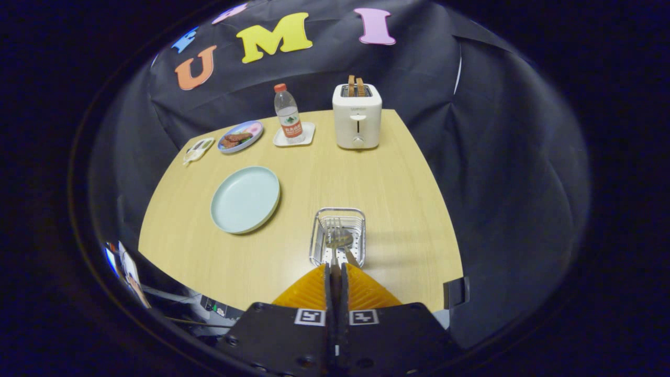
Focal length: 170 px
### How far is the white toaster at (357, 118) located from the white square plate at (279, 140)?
30.0 cm

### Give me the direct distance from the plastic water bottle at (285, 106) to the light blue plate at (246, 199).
30.4 cm

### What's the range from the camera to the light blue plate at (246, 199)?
38.9 cm

